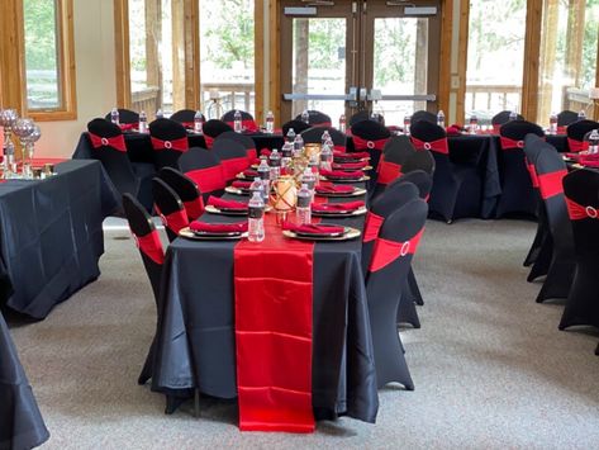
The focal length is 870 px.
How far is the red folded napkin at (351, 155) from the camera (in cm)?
625.8
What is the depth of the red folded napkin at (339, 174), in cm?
519.5
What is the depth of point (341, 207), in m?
3.99
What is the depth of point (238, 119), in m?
8.35
